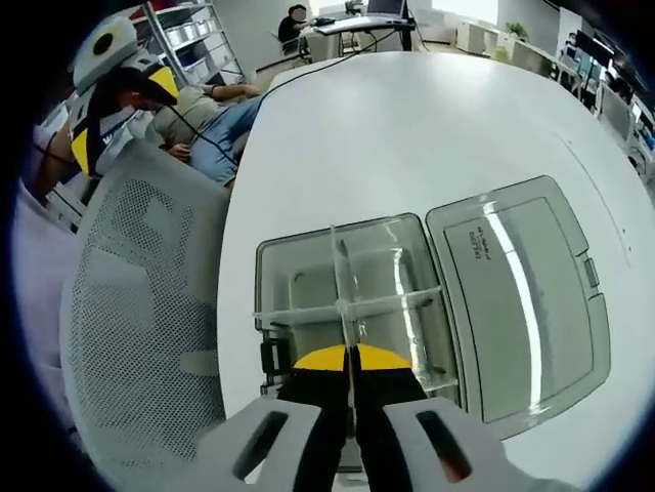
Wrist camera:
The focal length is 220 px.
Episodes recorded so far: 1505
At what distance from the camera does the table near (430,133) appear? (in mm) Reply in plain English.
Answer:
Approximately 237 millimeters.
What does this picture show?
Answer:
A gripper with black and yellow fingers is over an open clear plastic box with dividers on a white table, with people and desks in the background.
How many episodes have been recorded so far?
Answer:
So far, 1505 episodes have been recorded.
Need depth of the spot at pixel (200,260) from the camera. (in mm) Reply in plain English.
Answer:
Around 218 millimeters.
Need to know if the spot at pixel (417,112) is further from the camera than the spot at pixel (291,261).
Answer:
Yes
